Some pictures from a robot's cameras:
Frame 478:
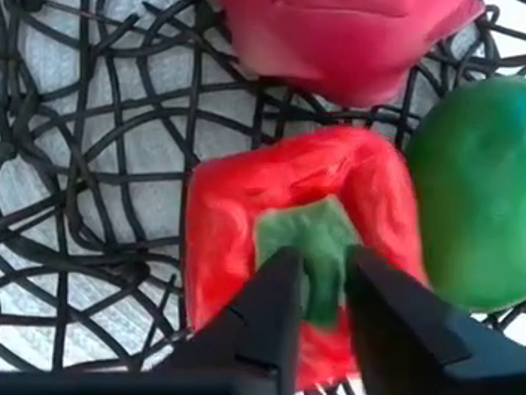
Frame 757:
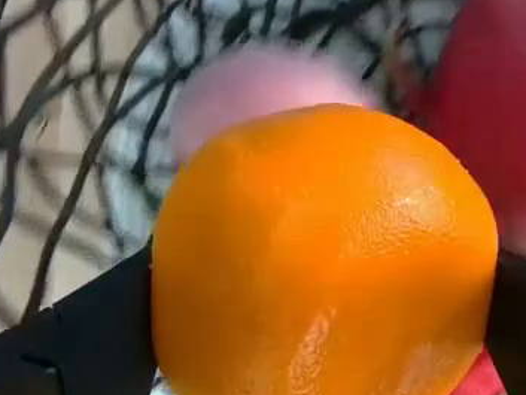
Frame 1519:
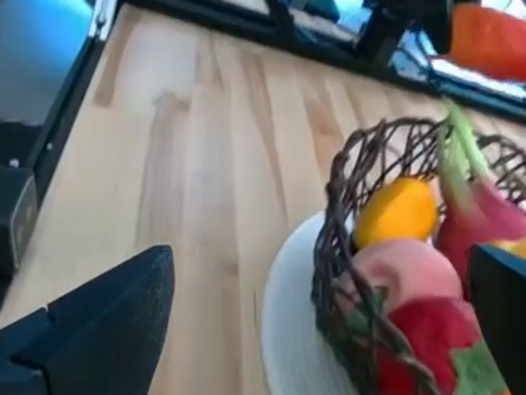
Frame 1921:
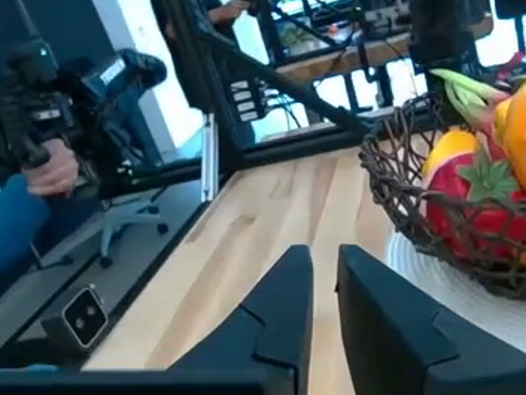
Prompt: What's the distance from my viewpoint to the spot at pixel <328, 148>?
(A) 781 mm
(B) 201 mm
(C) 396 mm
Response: A

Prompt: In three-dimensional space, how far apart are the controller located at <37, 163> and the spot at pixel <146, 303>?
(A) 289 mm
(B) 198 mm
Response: A

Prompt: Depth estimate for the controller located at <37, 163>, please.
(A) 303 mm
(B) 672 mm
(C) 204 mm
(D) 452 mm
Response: B

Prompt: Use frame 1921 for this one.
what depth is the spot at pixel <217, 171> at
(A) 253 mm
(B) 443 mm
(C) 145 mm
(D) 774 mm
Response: D

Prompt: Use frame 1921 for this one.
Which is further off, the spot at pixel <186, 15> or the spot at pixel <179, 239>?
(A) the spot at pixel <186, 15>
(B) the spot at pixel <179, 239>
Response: A

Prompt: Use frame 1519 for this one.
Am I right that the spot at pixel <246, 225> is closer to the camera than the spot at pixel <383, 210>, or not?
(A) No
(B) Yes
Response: A

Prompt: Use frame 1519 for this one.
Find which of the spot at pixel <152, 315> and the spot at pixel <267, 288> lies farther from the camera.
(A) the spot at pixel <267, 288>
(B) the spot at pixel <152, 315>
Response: A

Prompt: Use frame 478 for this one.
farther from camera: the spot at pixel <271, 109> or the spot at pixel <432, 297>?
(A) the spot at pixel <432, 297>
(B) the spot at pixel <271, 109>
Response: B

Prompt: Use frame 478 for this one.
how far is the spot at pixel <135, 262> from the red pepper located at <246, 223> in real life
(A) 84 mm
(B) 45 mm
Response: A

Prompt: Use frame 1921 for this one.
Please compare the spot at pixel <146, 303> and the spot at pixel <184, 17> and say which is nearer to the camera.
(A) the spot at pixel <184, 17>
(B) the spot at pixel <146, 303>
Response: B

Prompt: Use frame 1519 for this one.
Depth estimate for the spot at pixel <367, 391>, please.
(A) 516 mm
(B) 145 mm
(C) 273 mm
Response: C

